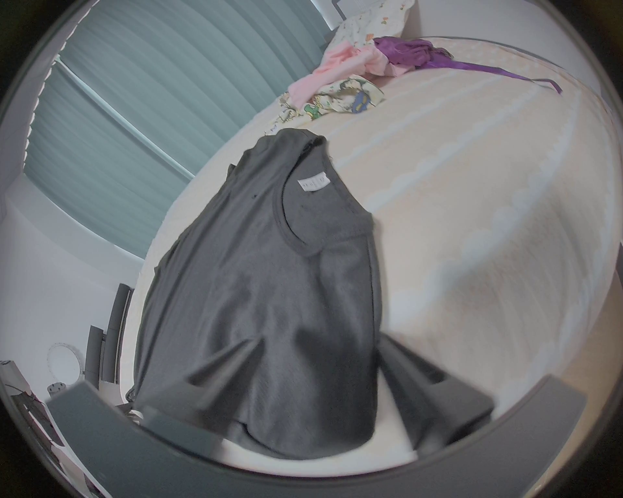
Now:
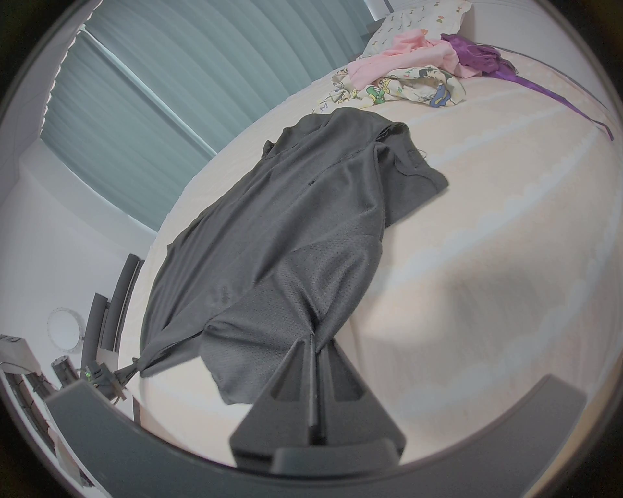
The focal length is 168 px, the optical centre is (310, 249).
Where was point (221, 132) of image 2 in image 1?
[196, 155]
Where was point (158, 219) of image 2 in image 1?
[143, 246]
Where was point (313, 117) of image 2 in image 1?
[265, 138]
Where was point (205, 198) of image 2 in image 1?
[183, 220]
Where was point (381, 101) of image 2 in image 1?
[318, 116]
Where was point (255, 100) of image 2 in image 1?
[225, 121]
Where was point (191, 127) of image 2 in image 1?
[167, 153]
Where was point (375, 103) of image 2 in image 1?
[312, 119]
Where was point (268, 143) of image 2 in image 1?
[231, 166]
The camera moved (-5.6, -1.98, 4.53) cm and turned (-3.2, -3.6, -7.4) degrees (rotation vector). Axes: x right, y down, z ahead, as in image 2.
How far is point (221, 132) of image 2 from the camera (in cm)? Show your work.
Match in image 1: (196, 155)
Lens distortion: too large to triangulate
Depth ≈ 119.6 cm
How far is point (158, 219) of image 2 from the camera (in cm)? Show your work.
Match in image 1: (143, 246)
Lens distortion: too large to triangulate
Depth ≈ 175.7 cm
